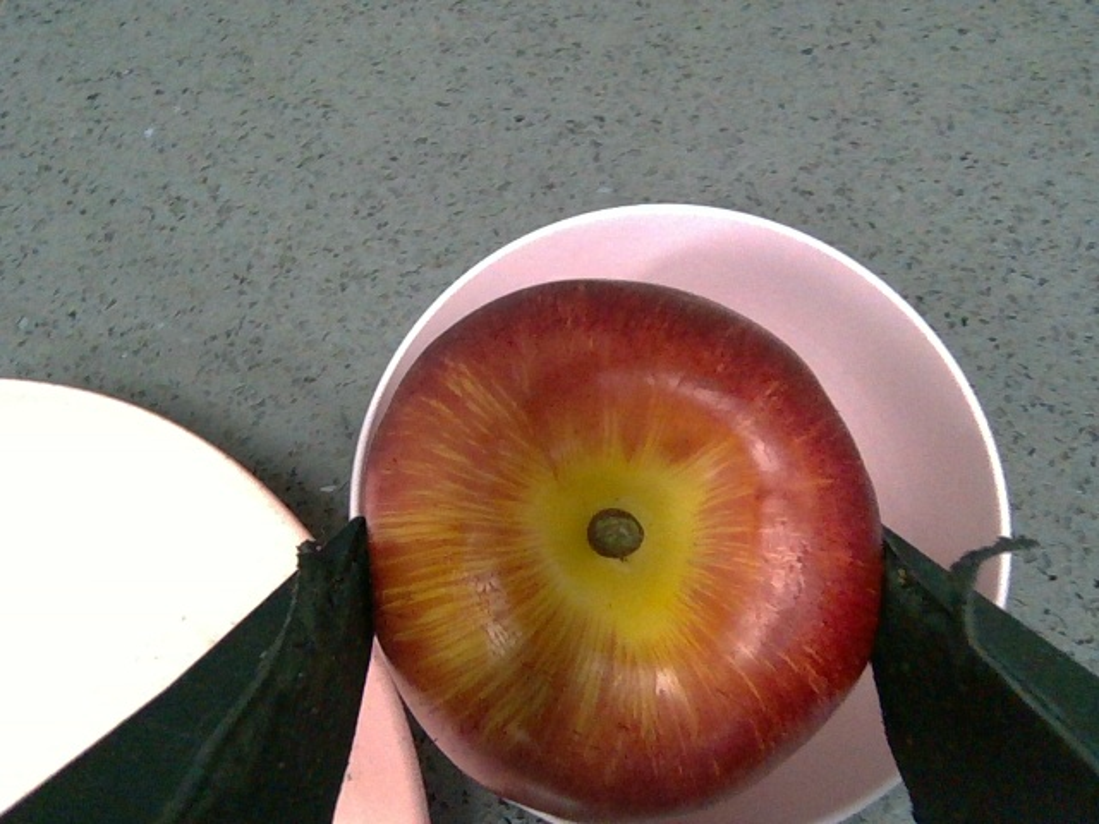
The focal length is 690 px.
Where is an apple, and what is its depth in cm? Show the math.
Location: (620, 507)
Edges: (373, 576), (878, 515)
Size in the image = √((878 − 373)² + (576 − 515)²) = 509 px
Real size ≈ 6.6 cm
Distance from the camera = focal length × real size ÷ size in the image = 690 × 6.6 ÷ 509 = 8.9 cm
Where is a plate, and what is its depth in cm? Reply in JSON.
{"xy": [124, 507], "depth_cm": 16.3}
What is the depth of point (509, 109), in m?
0.215
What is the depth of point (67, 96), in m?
0.223
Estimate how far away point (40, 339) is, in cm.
18.9
